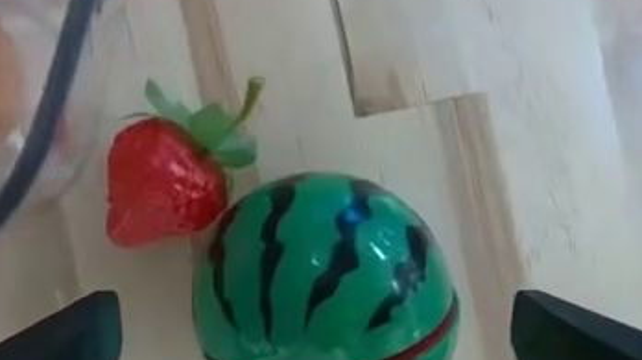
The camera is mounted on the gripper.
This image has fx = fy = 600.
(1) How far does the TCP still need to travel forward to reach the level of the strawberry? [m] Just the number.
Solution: 0.040
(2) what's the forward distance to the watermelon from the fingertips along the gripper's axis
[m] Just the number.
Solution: 0.010
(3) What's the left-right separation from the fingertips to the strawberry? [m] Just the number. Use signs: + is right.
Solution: -0.039
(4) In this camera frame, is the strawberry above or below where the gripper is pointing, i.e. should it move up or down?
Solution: up
